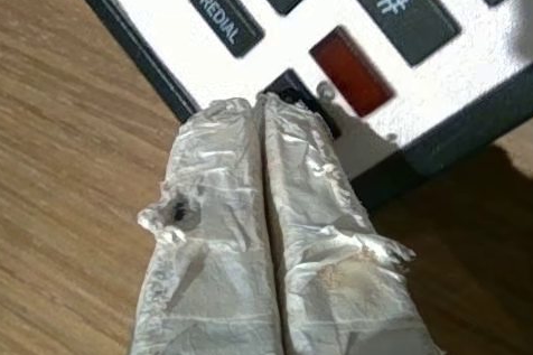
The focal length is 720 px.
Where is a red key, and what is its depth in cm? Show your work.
Location: (351, 72)
Endpoints: (325, 38), (377, 108)
Apparent span = √((377 - 325)² + (108 - 38)²) = 87 px
Physical span ≈ 1.5 cm
Distance from the camera = focal length × physical span / apparent span = 720 × 1.5 / 87 = 12.4 cm
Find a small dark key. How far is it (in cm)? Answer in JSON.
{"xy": [298, 89], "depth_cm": 12.8}
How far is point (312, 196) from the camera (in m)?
0.107
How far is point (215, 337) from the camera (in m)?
0.088
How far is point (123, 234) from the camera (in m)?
0.202
